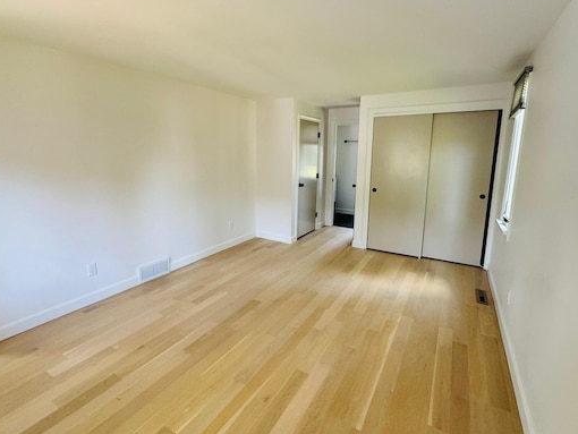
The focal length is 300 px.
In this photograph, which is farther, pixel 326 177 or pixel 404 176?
pixel 326 177

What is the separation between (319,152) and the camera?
5.27 m

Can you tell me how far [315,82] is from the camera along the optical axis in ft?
10.9

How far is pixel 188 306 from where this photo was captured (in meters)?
2.83

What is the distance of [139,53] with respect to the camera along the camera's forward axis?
7.83ft

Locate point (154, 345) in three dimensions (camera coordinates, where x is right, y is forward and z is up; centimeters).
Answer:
(-101, 229, -95)

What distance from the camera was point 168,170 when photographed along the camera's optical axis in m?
3.37

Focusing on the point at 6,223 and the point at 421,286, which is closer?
the point at 6,223

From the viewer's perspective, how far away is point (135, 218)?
3.11 m

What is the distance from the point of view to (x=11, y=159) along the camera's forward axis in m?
2.16

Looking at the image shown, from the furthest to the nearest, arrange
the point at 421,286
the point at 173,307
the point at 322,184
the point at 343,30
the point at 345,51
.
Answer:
the point at 322,184
the point at 421,286
the point at 173,307
the point at 345,51
the point at 343,30

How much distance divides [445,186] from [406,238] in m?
0.86

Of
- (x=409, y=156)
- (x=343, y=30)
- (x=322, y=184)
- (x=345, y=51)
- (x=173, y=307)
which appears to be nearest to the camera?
(x=343, y=30)

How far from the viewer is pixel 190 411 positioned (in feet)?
5.68

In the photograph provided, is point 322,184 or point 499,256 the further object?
point 322,184

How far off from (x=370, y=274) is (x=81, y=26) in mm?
3509

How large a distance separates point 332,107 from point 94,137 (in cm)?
378

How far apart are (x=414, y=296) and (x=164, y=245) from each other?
110 inches

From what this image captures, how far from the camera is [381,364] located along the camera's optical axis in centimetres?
215

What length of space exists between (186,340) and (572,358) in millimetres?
2225

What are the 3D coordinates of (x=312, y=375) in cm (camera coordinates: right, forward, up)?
(15, 203, -102)

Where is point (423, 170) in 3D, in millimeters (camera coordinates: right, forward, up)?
(1760, 3983, 629)

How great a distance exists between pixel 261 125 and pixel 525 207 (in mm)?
3520
